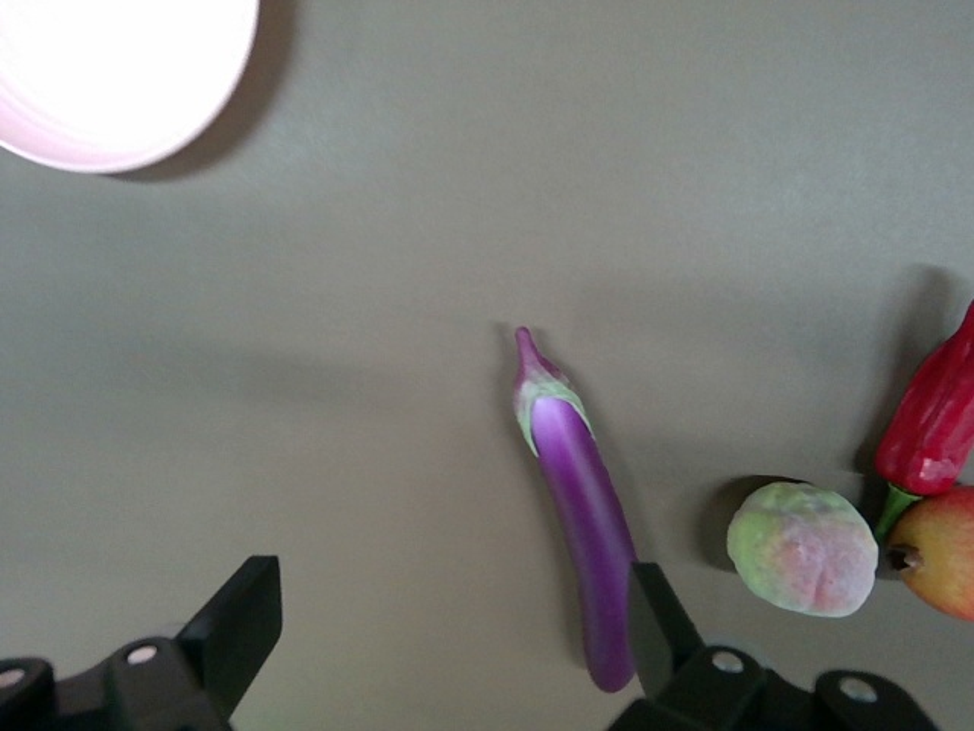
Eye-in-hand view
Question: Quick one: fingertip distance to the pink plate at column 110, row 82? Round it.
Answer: 33 centimeters

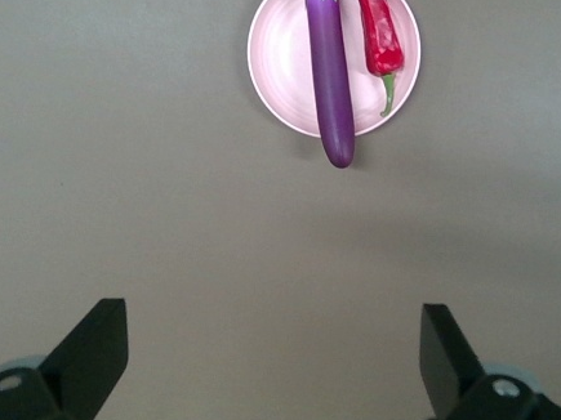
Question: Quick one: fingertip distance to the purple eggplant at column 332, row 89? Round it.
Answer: 40 centimeters

